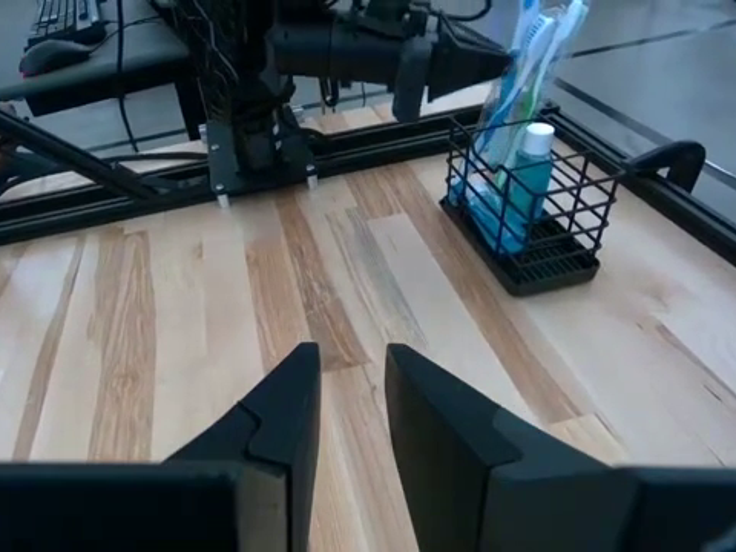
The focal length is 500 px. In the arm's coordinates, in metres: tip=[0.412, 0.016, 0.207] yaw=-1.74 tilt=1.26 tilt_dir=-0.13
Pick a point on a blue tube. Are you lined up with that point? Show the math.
Blue tube: at (528, 161)
Going straight down, the gripper lands: below the picture
Gap right in the picture ~ 0.167 m
Gap up in the picture ~ 0.324 m
Picture right, in the arm's axes = (cos(yaw), sin(yaw)) = (cos(-1.74), sin(-1.74)) = (-0.168, -0.986)
Picture up, in the arm's axes = (-sin(yaw), cos(yaw)) = (0.986, -0.168)
Move = gap right * picture right + gap up * picture up = 0.167 * (-0.168, -0.986) + 0.324 * (0.986, -0.168) = (0.291, -0.219) m
New position = tip + move = (0.412, 0.016) + (0.291, -0.219) = (0.703, -0.203) m
Length of the move = sqrt(0.291**2 + (-0.219)**2) = 0.364 m
Lined up (within 0.02 m)? 0.364 >= 0.02, so no
